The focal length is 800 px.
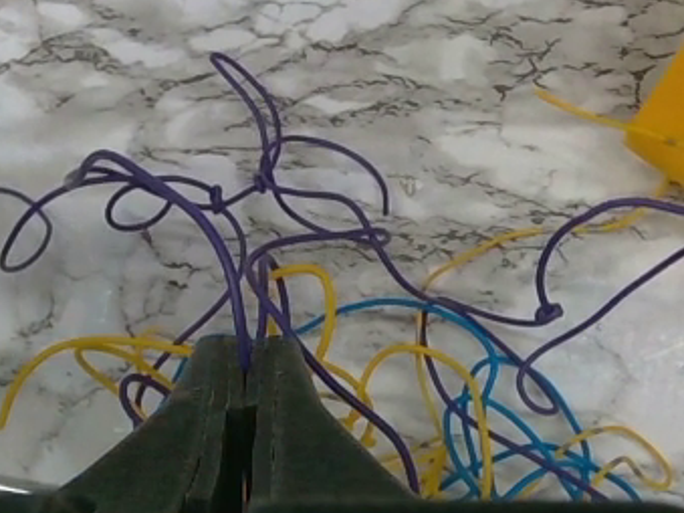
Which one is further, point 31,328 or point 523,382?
point 31,328

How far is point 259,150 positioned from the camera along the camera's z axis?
0.887 ft

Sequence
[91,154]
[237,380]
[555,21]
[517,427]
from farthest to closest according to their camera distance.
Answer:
[91,154] → [555,21] → [517,427] → [237,380]

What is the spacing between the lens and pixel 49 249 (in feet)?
0.910

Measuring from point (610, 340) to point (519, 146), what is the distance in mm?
66

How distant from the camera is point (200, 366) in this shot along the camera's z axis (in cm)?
12.3

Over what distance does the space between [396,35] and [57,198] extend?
0.133m

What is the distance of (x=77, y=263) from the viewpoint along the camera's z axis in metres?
0.274

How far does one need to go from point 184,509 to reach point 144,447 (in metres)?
0.022

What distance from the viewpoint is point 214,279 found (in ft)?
0.867

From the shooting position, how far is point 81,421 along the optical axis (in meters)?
0.263

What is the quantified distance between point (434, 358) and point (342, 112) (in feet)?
0.286

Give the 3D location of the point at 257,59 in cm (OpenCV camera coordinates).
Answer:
(-3.0, -6.9, 27.7)

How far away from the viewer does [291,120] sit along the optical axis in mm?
270

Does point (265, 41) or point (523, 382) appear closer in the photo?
point (523, 382)

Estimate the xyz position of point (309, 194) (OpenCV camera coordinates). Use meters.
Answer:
(-0.011, -0.021, 0.264)

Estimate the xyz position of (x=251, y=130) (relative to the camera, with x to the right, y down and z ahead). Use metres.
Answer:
(-0.032, -0.044, 0.272)

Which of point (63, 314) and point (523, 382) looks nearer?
point (523, 382)

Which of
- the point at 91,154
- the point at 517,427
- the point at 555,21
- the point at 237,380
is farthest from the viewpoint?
the point at 91,154

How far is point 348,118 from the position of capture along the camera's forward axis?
0.875 feet

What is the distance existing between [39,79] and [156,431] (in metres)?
0.233

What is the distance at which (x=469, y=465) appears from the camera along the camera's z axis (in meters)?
0.238
